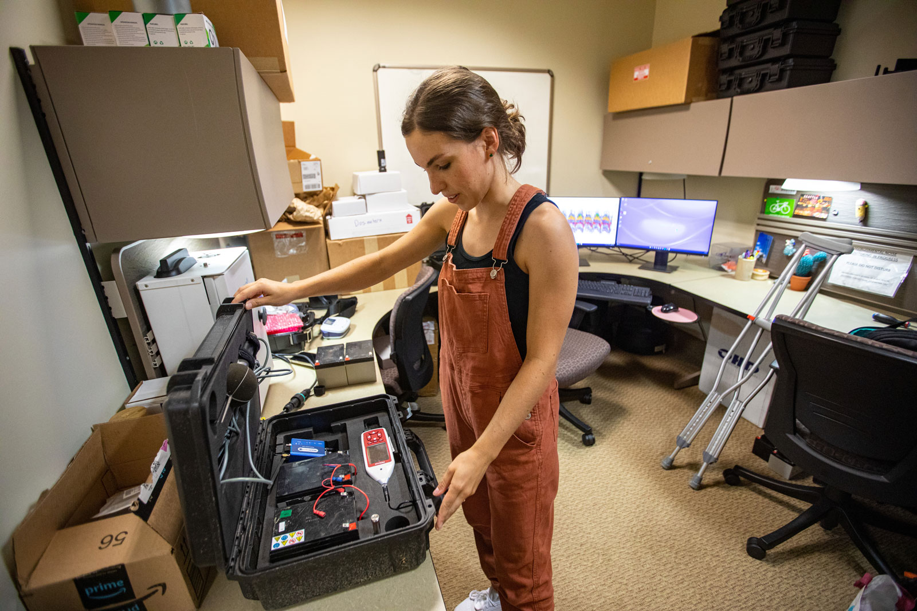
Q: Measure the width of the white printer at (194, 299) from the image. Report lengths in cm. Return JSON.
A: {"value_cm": 36}
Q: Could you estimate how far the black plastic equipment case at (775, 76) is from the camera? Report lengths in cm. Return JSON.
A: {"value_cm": 200}
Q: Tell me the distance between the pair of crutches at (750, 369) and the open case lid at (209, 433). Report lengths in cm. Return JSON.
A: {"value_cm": 177}
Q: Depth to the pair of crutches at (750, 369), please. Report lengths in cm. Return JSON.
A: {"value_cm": 181}
